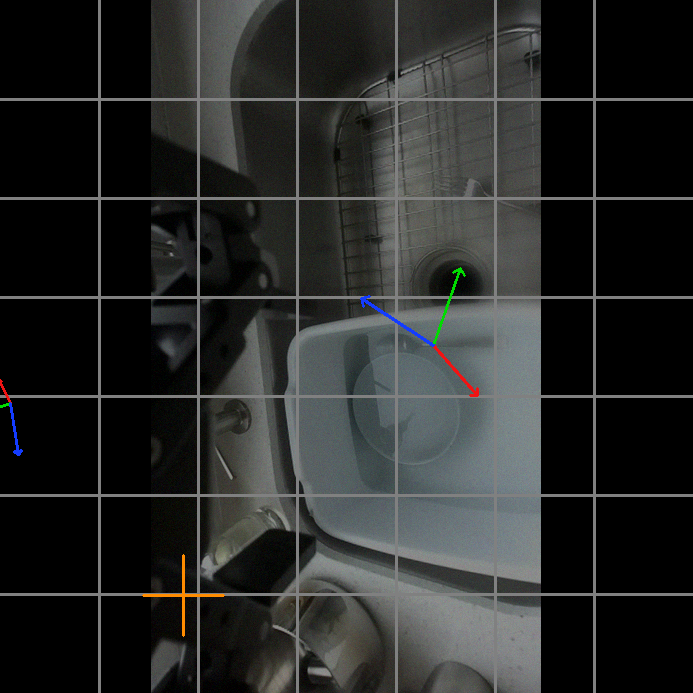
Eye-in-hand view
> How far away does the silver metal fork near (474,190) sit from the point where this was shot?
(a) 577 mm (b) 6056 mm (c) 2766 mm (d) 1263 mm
a
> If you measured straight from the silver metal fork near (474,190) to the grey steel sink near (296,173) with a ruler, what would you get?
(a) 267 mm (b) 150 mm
a
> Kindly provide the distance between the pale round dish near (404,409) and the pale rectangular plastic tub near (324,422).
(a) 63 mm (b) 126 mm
b
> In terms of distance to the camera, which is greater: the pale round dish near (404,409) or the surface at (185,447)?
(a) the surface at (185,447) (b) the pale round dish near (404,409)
b
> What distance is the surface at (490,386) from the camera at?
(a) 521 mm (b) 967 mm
a
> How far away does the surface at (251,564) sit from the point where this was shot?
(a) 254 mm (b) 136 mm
b
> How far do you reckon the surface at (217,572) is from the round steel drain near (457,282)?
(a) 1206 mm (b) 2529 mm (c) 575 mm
c
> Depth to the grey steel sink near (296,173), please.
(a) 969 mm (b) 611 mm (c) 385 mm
b
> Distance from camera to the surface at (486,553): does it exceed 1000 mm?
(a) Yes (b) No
b
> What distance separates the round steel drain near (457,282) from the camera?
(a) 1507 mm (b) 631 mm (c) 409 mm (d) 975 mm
b
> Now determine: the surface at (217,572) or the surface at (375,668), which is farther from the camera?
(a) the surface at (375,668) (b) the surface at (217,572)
a
